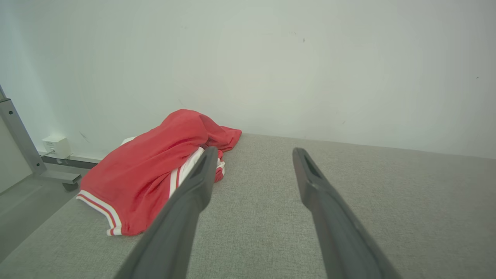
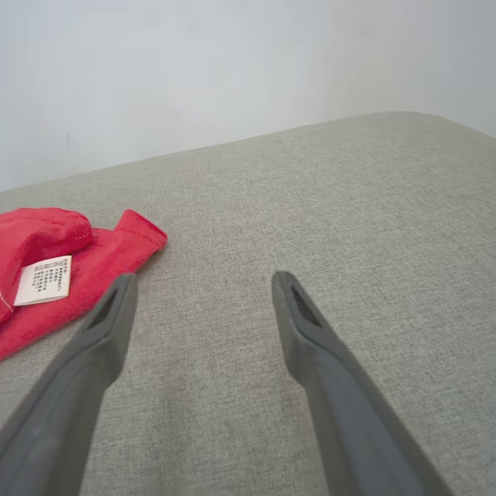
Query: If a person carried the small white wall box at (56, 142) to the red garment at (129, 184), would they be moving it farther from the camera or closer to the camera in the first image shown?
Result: closer
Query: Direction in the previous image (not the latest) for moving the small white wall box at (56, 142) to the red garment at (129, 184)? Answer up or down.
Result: down
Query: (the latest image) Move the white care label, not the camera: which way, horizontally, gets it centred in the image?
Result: right
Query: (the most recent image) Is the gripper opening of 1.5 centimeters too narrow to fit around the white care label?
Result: yes
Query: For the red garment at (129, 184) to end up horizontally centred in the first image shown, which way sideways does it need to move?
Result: right
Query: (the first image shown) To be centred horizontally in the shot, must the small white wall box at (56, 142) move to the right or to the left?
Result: right
